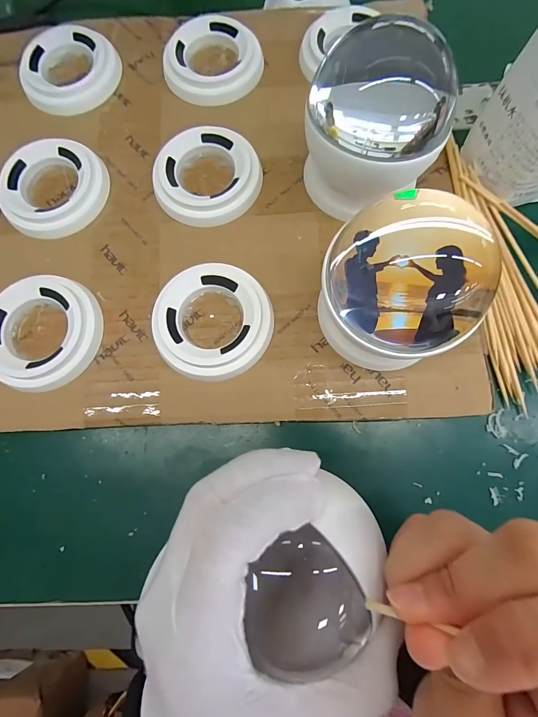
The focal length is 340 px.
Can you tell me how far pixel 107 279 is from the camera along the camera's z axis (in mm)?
217

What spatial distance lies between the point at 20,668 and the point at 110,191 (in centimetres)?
104.0

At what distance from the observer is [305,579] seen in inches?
5.12

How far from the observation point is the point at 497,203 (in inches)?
8.52

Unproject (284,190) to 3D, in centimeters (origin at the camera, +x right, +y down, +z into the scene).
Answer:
(1.0, -11.4, 22.8)

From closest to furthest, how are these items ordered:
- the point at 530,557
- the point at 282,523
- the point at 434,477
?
1. the point at 530,557
2. the point at 282,523
3. the point at 434,477

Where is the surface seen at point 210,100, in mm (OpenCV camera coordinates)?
(-43, -187, 244)

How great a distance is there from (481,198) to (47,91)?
31.5cm

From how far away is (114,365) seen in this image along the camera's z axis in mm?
205

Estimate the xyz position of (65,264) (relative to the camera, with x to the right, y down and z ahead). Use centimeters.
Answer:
(-13.5, -6.3, 22.3)

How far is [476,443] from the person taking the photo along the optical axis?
0.647 feet

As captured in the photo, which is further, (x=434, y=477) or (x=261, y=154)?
(x=261, y=154)

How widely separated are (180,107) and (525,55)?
0.211 metres

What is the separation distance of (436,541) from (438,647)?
0.092 feet

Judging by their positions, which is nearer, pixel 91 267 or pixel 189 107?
pixel 91 267

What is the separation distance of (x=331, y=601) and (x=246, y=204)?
22.1 cm

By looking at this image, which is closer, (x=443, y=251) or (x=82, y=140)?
(x=443, y=251)

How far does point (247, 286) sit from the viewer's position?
0.662ft

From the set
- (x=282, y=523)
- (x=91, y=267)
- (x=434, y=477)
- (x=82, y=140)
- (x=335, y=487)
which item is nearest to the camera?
(x=282, y=523)

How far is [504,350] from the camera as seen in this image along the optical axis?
204mm

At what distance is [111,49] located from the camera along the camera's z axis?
25.0cm

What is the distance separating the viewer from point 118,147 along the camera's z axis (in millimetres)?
241

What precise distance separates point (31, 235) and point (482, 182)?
0.986 feet
